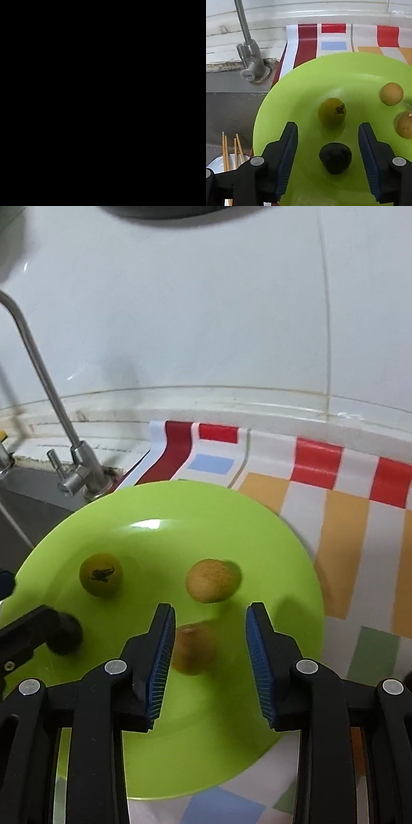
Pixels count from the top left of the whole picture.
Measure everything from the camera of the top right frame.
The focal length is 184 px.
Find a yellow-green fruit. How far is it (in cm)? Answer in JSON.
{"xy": [332, 111], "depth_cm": 17.3}
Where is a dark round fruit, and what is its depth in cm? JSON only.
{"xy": [335, 159], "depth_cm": 13.5}
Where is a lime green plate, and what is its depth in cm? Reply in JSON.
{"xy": [360, 75], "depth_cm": 23.6}
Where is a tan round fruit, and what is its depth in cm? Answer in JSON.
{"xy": [391, 93], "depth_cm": 19.5}
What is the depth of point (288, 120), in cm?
18.5
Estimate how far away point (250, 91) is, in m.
0.257
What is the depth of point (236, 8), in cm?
19.5
